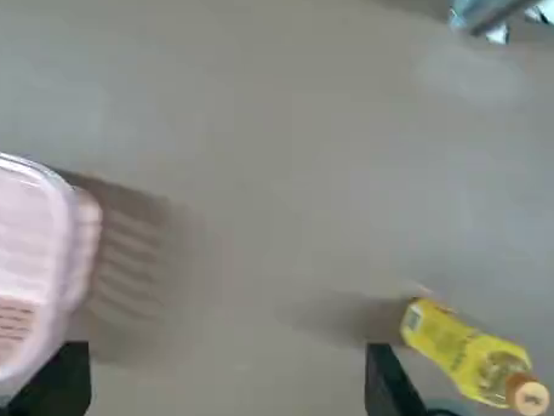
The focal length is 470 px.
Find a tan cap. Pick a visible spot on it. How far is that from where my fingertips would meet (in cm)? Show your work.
Where the fingertips would meet: pixel (230, 349), depth ≈ 15.6 cm
Tan cap: pixel (526, 393), depth ≈ 36.3 cm
Forward = object depth − fingertip depth = 36.3 − 15.6 = 20.7 cm
Right of the fingertips ≈ 22.0 cm
Down from the fingertips ≈ 10.2 cm
Straight-line distance = √(forward² + right² + down²) = √(20.7² + 22.0² + 10.2²) = 31.9 cm
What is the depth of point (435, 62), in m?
0.590
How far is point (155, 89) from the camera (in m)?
0.580
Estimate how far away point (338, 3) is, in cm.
58.5
